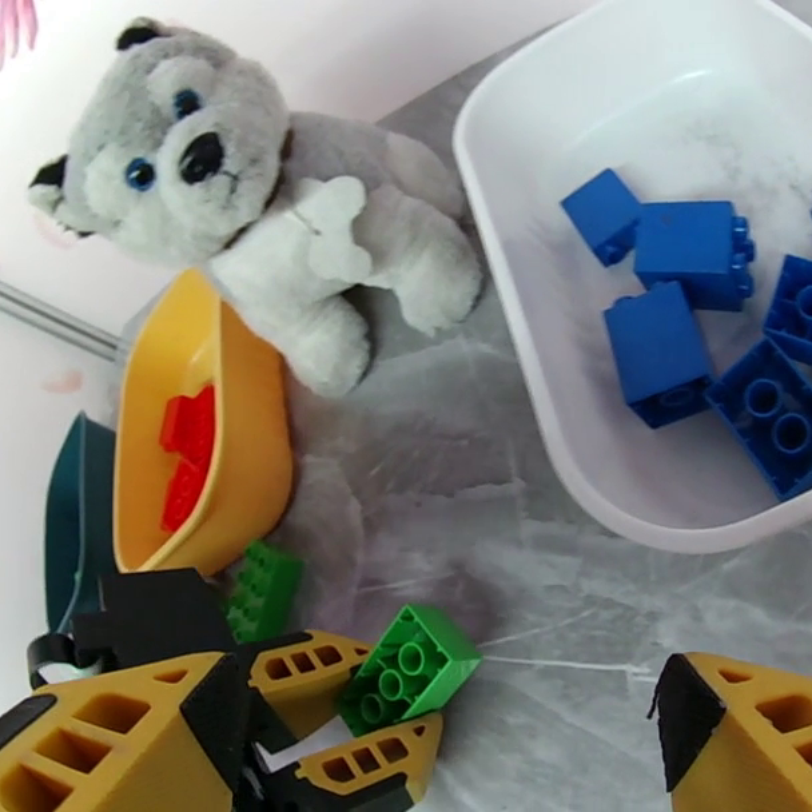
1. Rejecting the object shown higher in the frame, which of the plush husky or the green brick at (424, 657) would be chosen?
the green brick
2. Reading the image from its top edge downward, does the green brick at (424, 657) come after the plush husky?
yes
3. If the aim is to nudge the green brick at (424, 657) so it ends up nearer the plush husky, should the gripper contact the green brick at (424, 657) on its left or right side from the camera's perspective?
right
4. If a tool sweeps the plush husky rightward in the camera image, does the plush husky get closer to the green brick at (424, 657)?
yes
